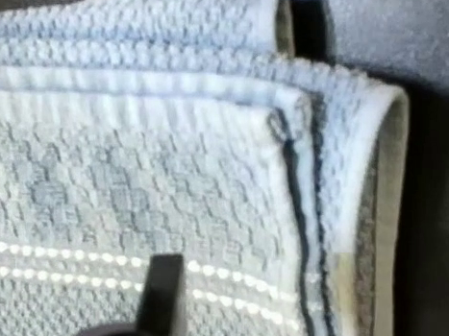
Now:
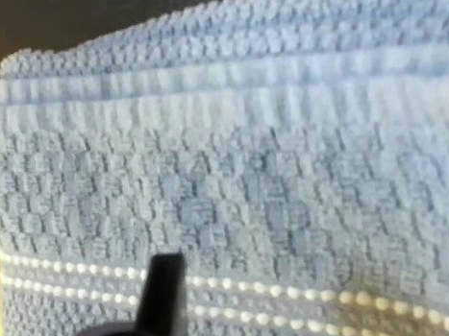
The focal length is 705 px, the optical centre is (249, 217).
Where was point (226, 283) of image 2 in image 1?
[78, 254]
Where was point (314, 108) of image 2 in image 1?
[151, 117]
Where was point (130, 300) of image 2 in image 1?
out of view
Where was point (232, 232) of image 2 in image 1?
[81, 212]
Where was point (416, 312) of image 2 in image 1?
[235, 277]
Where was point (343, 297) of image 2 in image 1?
hidden
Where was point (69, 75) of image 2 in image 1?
out of view
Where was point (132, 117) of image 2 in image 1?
out of view
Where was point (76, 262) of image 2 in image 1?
out of view
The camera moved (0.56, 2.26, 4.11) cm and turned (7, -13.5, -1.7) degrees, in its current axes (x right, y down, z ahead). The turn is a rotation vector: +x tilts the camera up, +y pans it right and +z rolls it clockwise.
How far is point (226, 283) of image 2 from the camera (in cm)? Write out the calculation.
Match in image 1: (78, 254)
Lens distortion: small
With the camera's turn undone = (78, 254) rotated by (-7, 13.5, 1.7) degrees = (244, 337)
Parallax in y = 337 - 283 = 54 px
Pixels from centre = 337 - 217 = 120 px
Depth = (focal length × move down - pixels from centre × move ahead) / parallax = (705 × 2.26 - 120 × 4.11) / 54 = (1593.3 - 493.2) / 54 = 1100.1 / 54 = 20.4 cm
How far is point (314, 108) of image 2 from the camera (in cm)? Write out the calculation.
Match in image 1: (151, 117)
Lens distortion: small
With the camera's turn undone = (151, 117) rotated by (-7, 13.5, 1.7) degrees = (320, 204)
Parallax in y = 204 - 108 = 96 px
Pixels from centre = 204 - 217 = -13 px
Depth = (focal length × move down - pixels from centre × move ahead) / parallax = (705 × 2.26 - (-13) × 4.11) / 96 = (1593.3 - (-53.43)) / 96 = 1646.73 / 96 = 17.2 cm
